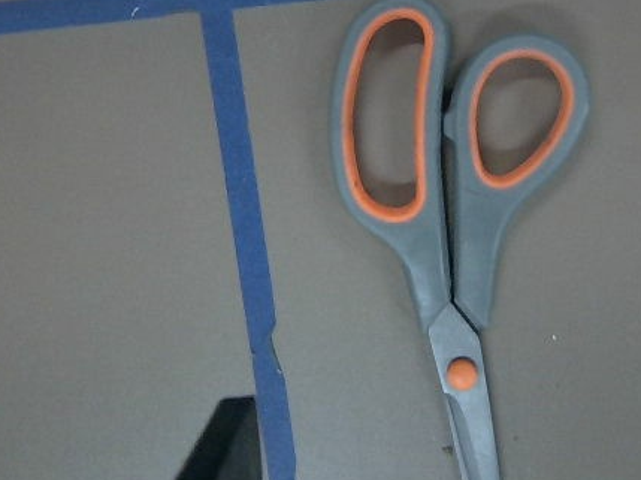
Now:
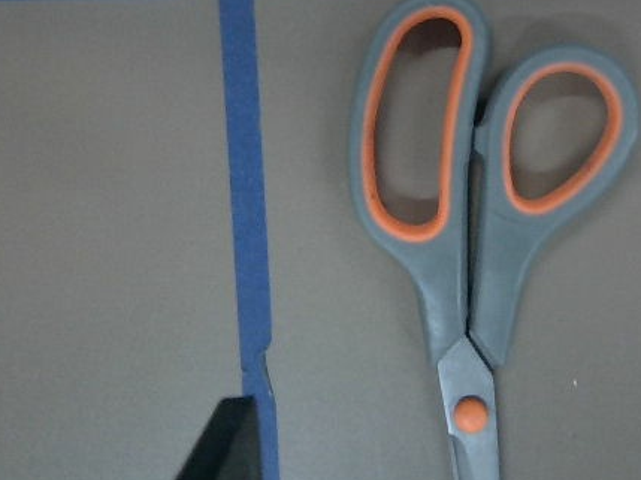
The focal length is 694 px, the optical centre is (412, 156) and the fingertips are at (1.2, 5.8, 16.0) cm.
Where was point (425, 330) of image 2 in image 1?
[414, 301]
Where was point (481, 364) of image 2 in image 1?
[467, 327]
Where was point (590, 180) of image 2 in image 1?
[551, 153]
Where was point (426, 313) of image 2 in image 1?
[413, 285]
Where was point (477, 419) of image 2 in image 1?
[468, 377]
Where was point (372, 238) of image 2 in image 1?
[359, 222]
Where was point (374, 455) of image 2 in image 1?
[379, 419]
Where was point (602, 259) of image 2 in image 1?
[569, 223]
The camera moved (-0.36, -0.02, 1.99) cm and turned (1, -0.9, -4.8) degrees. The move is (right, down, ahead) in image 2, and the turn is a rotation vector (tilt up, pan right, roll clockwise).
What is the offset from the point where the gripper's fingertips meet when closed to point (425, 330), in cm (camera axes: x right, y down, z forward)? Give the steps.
Match in image 1: (414, 301)
Lens distortion: small
With the camera's turn undone = (414, 301) rotated by (-1, 0.9, 4.8) degrees = (412, 314)
Disparity in y = 314 − 330 = -16 px
Pixels from centre = 314 − 156 = 158 px
Depth = (focal length × move down − pixels from centre × move ahead) / disparity = (694 × (-0.02) − 158 × 1.99) / (-16) = (-13.88 − 314.42) / (-16) = -328.3 / (-16) = 20.5 cm
Right of the camera = (x − centre x) × depth / focal length = (425 − 412) × 20.5 / 694 = 0.4 cm
Down from the camera = (y − centre y) × depth / focal length = (330 − 156) × 20.5 / 694 = 5.1 cm
From the fingertips = (right, down, depth) − fingertips = (0.4, 5.1, 20.5) − (1.2, 5.8, 16.0) = (-0.8, -0.7, 4.5) cm
Would the fingertips close on that exact spot? no
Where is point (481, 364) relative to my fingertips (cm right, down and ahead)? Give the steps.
Match in image 1: (467, 327)
Lens distortion: small
With the camera's turn undone = (467, 327) rotated by (-1, 0.9, 4.8) degrees = (463, 345)
Disparity in y = 345 − 364 = -19 px
Pixels from centre = 345 − 156 = 189 px
Depth = (focal length × move down − pixels from centre × move ahead) / disparity = (694 × (-0.02) − 189 × 1.99) / (-19) = (-13.88 − 376.11) / (-19) = -389.99 / (-19) = 20.5 cm
Right of the camera = (x − centre x) × depth / focal length = (481 − 412) × 20.5 / 694 = 2.0 cm
Down from the camera = (y − centre y) × depth / focal length = (364 − 156) × 20.5 / 694 = 6.1 cm
From the fingertips = (right, down, depth) − fingertips = (2.0, 6.1, 20.5) − (1.2, 5.8, 16.0) = (0.8, 0.3, 4.5) cm
Would the fingertips close on that exact spot? no
